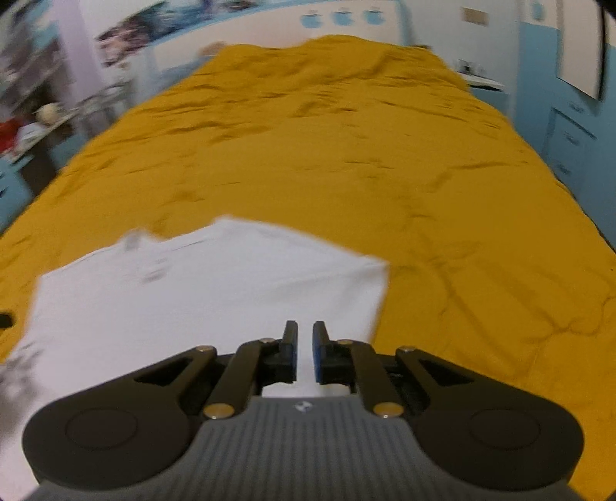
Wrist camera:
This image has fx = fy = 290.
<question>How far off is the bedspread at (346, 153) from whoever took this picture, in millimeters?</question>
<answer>458 millimeters</answer>
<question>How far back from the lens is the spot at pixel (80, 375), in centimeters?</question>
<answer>22.0 centimeters</answer>
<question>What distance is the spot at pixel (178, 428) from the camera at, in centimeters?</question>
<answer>4.9 centimeters</answer>
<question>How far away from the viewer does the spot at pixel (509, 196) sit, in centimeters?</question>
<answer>32.3 centimeters</answer>
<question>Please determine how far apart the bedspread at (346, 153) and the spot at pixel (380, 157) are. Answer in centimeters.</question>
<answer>5.9 centimeters</answer>
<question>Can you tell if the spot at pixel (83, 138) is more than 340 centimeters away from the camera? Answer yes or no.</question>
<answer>no</answer>
